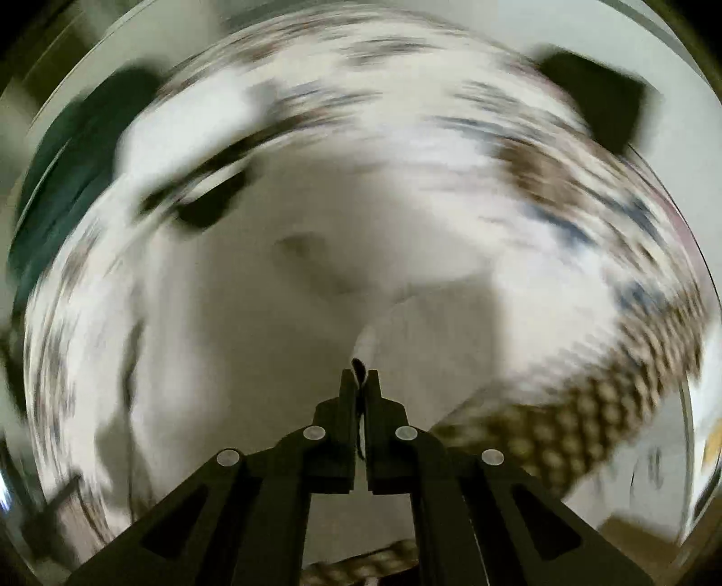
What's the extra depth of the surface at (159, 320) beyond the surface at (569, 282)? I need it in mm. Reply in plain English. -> The range offset of the surface at (159, 320) beyond the surface at (569, 282) is 26 mm.
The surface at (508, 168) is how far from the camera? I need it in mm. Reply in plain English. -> The surface at (508, 168) sits 151 mm from the camera.
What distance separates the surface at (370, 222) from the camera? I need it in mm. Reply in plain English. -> Measured from the camera, the surface at (370, 222) is 152 mm away.
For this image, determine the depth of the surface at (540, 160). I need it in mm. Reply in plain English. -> The image puts the surface at (540, 160) at a depth of 151 mm.
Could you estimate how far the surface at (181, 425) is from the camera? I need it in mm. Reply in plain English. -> Looking through the camera, the surface at (181, 425) is about 129 mm away.
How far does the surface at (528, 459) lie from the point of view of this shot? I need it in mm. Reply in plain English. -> In camera coordinates, the surface at (528, 459) has a depth of 103 mm.
